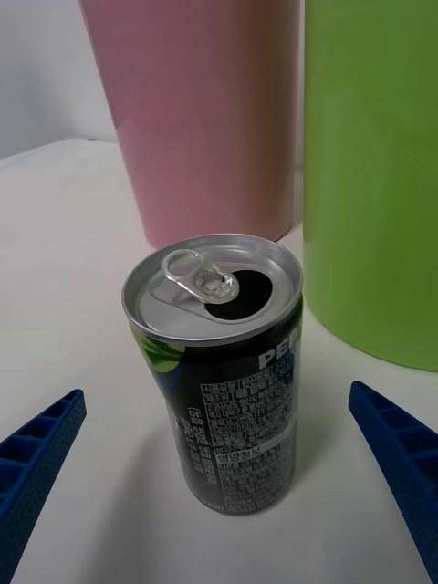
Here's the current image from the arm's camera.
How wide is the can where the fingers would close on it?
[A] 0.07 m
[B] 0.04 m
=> B
